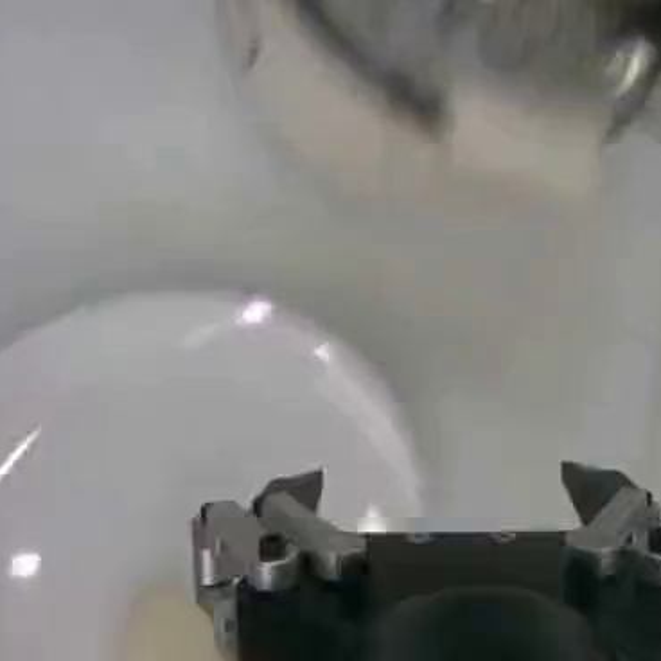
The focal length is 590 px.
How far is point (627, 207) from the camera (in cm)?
53.8
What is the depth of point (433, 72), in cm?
26.2
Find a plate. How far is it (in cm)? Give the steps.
Location: (112, 467)
Edge pixels: (35, 331), (156, 580)
Apparent size = sqrt((156 - 35)^2 + (580 - 331)^2) = 277 px
True size: about 16.4 cm
Depth = focal length * true size / apparent size = 590 * 16.4 / 277 = 34.9 cm
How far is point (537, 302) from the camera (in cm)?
49.0
